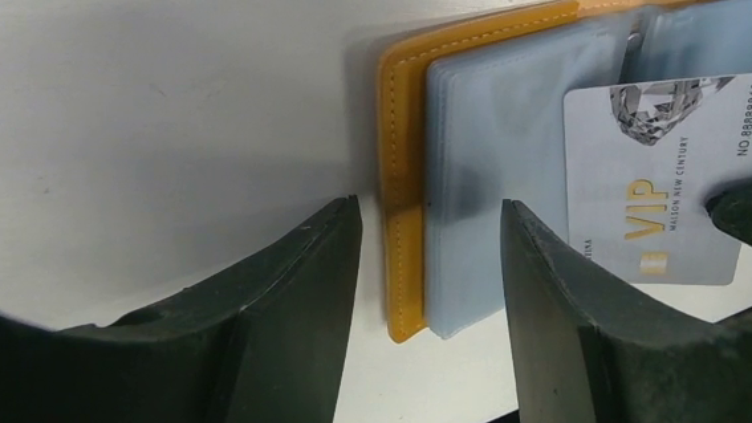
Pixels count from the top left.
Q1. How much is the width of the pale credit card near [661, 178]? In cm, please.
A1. Around 5.5 cm across.

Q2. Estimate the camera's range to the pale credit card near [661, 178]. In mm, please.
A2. It's roughly 171 mm from the lens.

